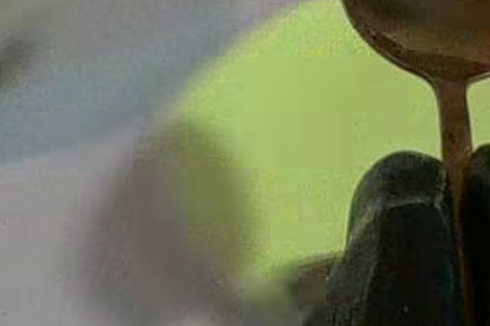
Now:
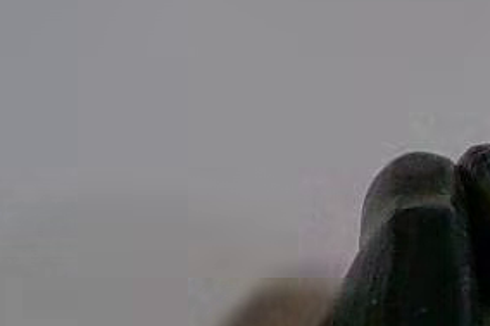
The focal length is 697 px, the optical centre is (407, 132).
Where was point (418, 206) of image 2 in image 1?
on the gripper
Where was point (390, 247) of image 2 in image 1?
on the gripper
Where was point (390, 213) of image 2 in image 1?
on the gripper
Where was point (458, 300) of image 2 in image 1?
on the gripper
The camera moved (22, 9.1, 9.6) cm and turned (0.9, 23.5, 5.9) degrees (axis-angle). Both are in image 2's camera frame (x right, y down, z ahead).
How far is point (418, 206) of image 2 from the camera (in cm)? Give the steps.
Match in image 1: it moves with the camera, so can't triangulate
Estimated depth ≈ 7.7 cm
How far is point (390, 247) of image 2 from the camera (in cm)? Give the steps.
Match in image 1: it moves with the camera, so can't triangulate
Estimated depth ≈ 7.1 cm
